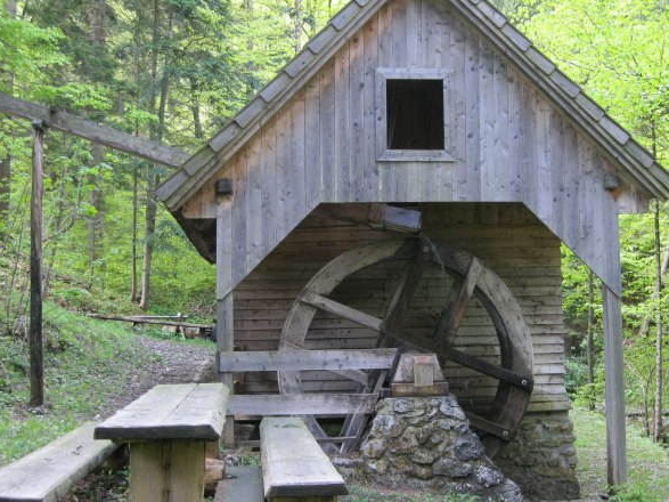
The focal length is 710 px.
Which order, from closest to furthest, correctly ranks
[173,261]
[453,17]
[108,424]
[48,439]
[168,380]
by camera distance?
1. [108,424]
2. [48,439]
3. [453,17]
4. [168,380]
5. [173,261]

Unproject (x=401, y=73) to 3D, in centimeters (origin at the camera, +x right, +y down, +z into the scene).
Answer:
(78, -204, 822)

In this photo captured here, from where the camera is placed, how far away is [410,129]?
39.3 feet

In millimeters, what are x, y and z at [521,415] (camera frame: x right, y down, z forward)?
(2495, 2198, 9479)

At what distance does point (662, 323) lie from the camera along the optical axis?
1522 cm

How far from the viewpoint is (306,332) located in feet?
30.3

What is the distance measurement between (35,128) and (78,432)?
555 centimetres

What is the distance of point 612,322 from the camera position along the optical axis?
807cm

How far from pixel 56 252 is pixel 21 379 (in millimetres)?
2687

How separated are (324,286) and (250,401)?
2041 millimetres

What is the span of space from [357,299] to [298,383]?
174 cm

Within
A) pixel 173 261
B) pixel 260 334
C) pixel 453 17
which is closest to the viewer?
pixel 453 17

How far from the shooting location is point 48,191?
1248 cm

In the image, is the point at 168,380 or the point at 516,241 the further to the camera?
the point at 168,380

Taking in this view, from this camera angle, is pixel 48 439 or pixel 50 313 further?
pixel 50 313

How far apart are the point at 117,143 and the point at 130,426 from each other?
639 cm

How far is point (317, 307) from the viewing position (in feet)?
30.0

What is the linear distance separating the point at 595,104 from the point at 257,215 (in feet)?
13.1

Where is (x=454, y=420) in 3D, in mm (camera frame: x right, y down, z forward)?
(1315, 1858, 7813)

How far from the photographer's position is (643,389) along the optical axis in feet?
54.6

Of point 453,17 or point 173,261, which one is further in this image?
point 173,261

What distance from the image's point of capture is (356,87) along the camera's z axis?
26.7 feet

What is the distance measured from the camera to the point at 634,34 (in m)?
14.1
